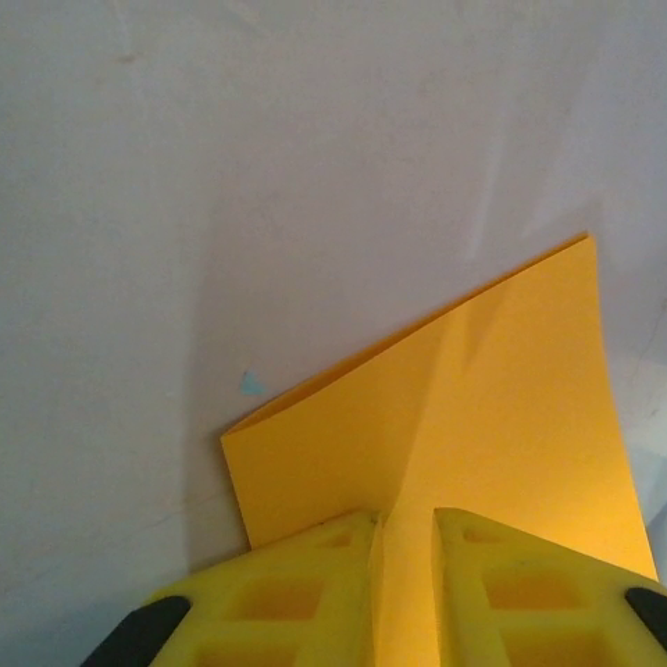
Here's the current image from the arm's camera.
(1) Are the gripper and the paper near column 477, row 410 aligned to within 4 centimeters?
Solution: Yes
